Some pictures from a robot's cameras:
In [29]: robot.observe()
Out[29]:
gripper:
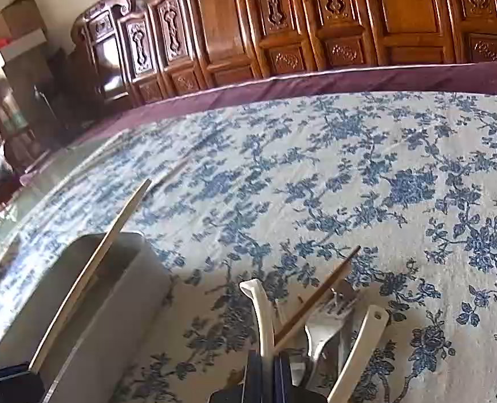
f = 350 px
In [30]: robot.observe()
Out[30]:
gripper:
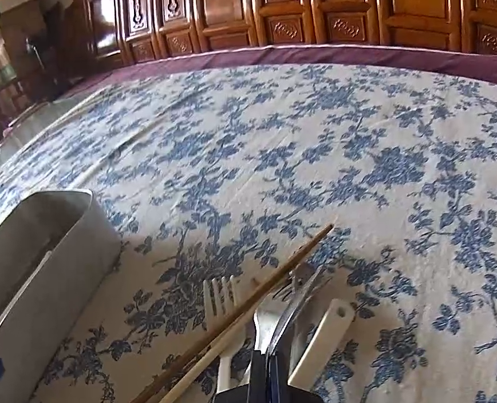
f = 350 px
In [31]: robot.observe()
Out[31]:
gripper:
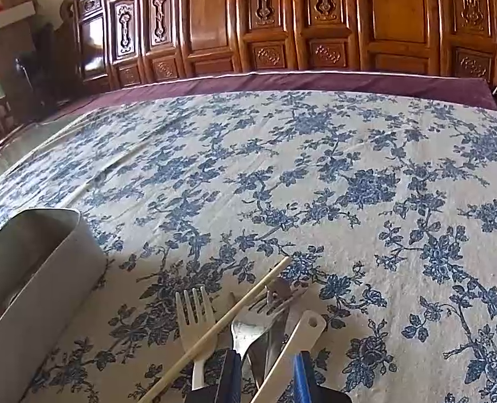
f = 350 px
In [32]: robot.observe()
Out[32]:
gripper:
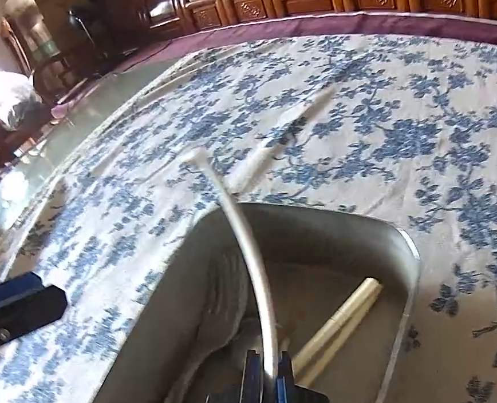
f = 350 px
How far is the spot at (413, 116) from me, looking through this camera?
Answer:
30.0 cm.
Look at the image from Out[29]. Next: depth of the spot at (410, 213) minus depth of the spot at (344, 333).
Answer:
9.0 cm.
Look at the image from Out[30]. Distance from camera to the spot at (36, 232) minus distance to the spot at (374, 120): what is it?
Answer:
-5.6 cm.
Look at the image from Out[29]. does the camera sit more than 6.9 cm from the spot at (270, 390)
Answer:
Yes.
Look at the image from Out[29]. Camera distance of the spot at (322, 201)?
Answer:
34.6 cm.
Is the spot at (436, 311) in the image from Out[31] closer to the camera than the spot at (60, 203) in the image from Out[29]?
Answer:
Yes.
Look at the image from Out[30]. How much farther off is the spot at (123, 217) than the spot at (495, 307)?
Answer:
15.5 cm.
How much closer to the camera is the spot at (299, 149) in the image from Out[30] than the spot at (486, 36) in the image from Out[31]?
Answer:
49.5 cm.
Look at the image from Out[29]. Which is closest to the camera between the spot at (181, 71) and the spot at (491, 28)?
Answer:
The spot at (491, 28).
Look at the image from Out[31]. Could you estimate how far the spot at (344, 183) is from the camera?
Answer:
32.8 cm.
